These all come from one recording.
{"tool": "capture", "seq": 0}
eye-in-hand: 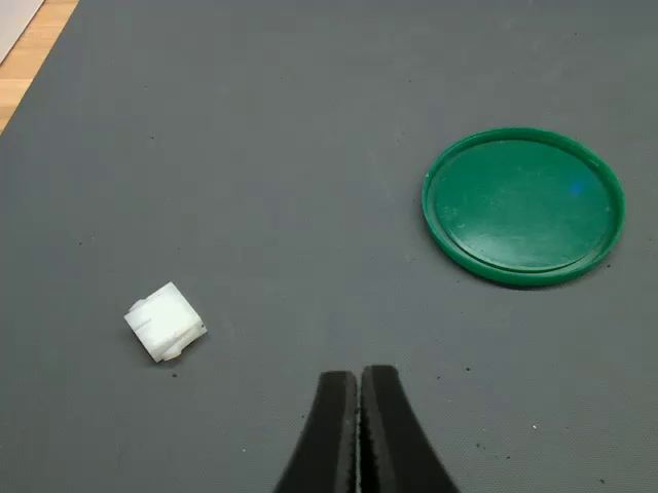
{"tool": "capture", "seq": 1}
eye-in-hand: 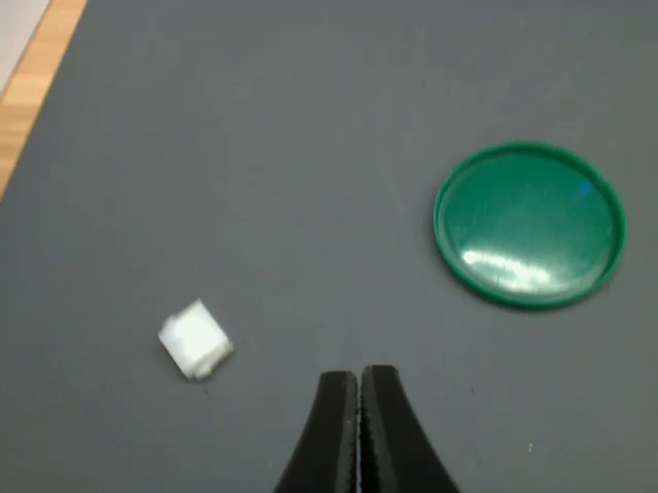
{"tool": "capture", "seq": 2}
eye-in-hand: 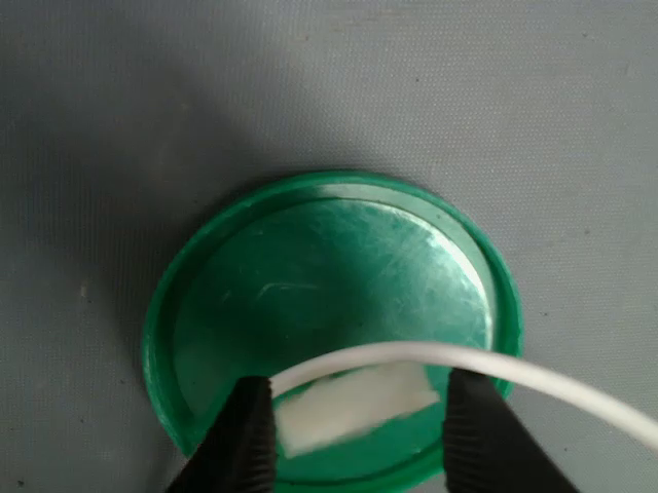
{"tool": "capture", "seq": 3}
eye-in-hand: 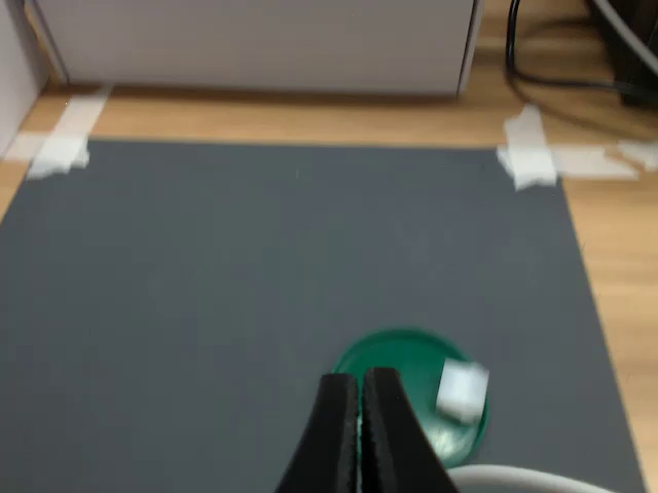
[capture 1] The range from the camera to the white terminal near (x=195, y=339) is twenty-eight centimetres.
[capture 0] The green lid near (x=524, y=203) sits twenty-eight centimetres from the camera.
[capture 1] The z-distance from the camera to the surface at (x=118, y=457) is twenty-seven centimetres.
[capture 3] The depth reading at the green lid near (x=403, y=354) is thirty-five centimetres.
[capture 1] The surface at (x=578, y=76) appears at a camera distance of thirty-three centimetres.
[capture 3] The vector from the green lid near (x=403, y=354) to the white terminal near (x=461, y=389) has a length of four centimetres.
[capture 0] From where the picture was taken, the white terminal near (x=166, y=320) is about twenty-five centimetres away.
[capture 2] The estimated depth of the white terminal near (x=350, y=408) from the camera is fifteen centimetres.
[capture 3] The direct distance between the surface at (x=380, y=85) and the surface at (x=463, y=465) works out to thirty-one centimetres.
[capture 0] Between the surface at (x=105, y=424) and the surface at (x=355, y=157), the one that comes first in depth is the surface at (x=105, y=424).
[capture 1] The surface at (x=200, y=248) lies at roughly thirty-one centimetres from the camera.
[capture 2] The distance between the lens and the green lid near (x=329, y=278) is fourteen centimetres.
